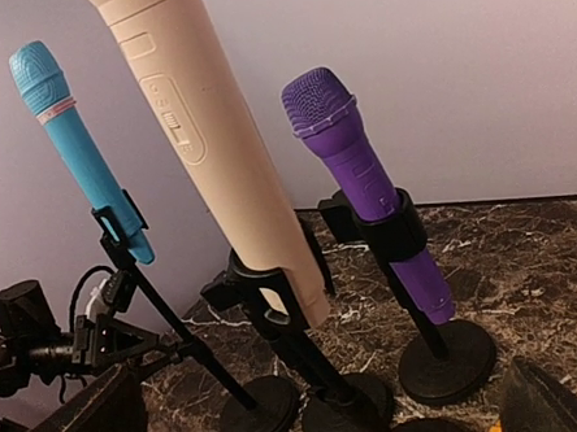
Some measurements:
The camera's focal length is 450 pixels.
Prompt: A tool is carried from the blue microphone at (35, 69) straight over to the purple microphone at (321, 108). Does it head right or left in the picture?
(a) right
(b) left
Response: (a)

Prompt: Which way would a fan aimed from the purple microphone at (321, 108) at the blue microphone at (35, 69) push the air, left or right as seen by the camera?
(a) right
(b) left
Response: (b)

